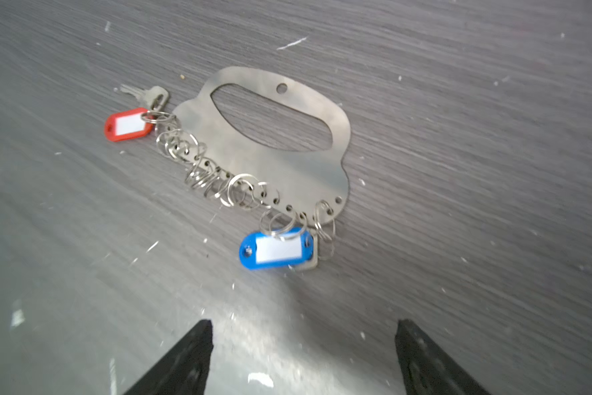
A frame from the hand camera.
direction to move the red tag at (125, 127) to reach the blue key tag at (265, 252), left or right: right
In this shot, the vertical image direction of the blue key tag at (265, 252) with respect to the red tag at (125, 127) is down.
